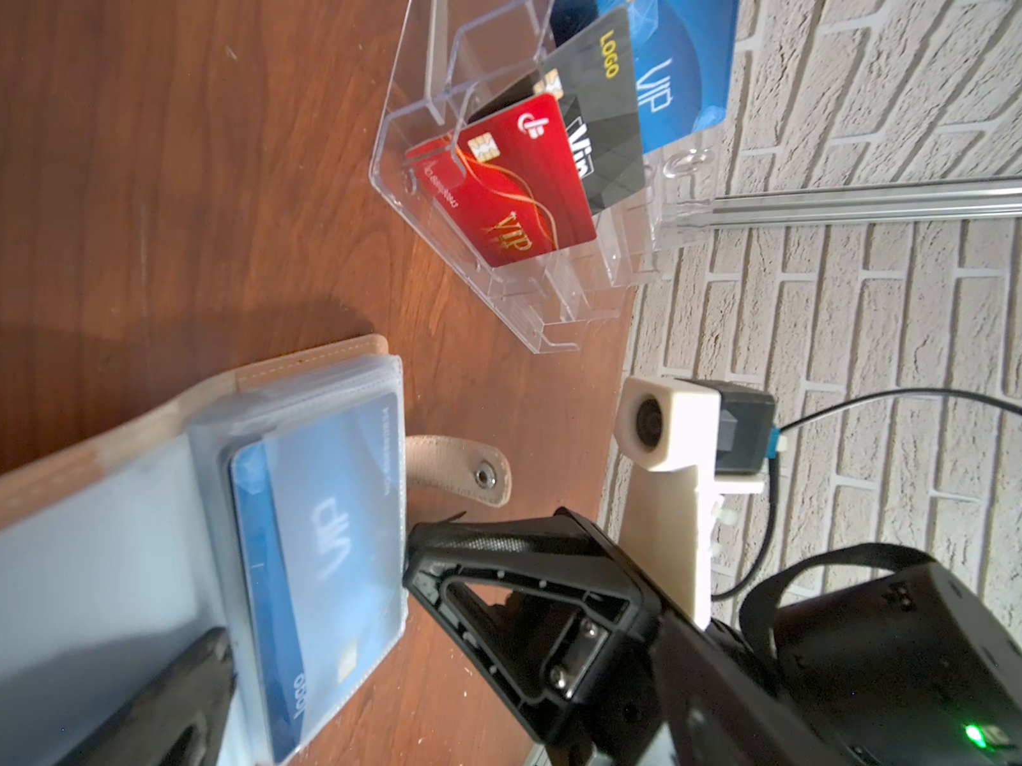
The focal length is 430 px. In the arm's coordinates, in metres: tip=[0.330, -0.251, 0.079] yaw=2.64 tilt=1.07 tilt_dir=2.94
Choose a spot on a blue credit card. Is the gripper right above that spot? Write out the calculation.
Blue credit card: at (319, 477)
Going straight down, the gripper lands at: (317, 580)
Gap right in the picture: about 0.003 m
Gap up in the picture: about 0.027 m
Picture right, in the arm's axes = (cos(yaw), sin(yaw)) = (cos(2.64), sin(2.64)) = (-0.877, 0.481)
Picture up, in the arm's axes = (-sin(yaw), cos(yaw)) = (-0.481, -0.877)
Move = gap right * picture right + gap up * picture up = 0.003 * (-0.877, 0.481) + 0.027 * (-0.481, -0.877) = (-0.016, -0.022) m
New position = tip + move = (0.330, -0.251) + (-0.016, -0.022) = (0.314, -0.273) m
Distance to move = sqrt((-0.016)^2 + (-0.022)^2) = 0.027 m
Lined up (within 0.02 m)? 0.027 >= 0.02, so no
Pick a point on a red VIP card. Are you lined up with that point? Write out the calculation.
Red VIP card: at (510, 193)
Going straight down, the gripper lands at: (317, 580)
Gap right in the picture: about 0.103 m
Gap up in the picture: about 0.108 m
Picture right, in the arm's axes = (cos(yaw), sin(yaw)) = (cos(2.64), sin(2.64)) = (-0.877, 0.481)
Picture up, in the arm's axes = (-sin(yaw), cos(yaw)) = (-0.481, -0.877)
Move = gap right * picture right + gap up * picture up = 0.103 * (-0.877, 0.481) + 0.108 * (-0.481, -0.877) = (-0.142, -0.045) m
New position = tip + move = (0.330, -0.251) + (-0.142, -0.045) = (0.188, -0.296) m
Distance to move = sqrt((-0.142)^2 + (-0.045)^2) = 0.149 m
Lined up (within 0.02 m)? 0.149 >= 0.02, so no
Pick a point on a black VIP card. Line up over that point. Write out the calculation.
Black VIP card: at (587, 73)
Going straight down, the gripper lands at: (317, 580)
Gap right in the picture: about 0.091 m
Gap up in the picture: about 0.138 m
Picture right, in the arm's axes = (cos(yaw), sin(yaw)) = (cos(2.64), sin(2.64)) = (-0.877, 0.481)
Picture up, in the arm's axes = (-sin(yaw), cos(yaw)) = (-0.481, -0.877)
Move = gap right * picture right + gap up * picture up = 0.091 * (-0.877, 0.481) + 0.138 * (-0.481, -0.877) = (-0.146, -0.077) m
New position = tip + move = (0.330, -0.251) + (-0.146, -0.077) = (0.184, -0.328) m
Distance to move = sqrt((-0.146)^2 + (-0.077)^2) = 0.165 m
Already lined up (within 0.02 m)? 0.165 >= 0.02, so no
